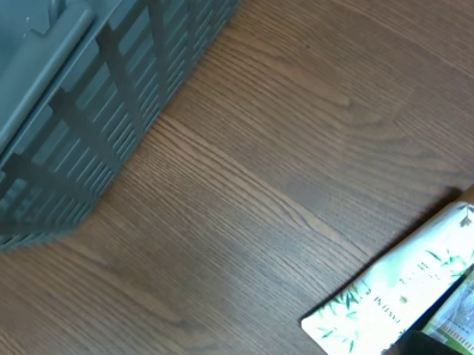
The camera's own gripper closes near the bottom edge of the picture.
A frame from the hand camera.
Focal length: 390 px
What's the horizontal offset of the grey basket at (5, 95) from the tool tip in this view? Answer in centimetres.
Roughly 6.2 centimetres to the left.

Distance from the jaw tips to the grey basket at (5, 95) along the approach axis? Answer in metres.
Around 0.069 metres forward.

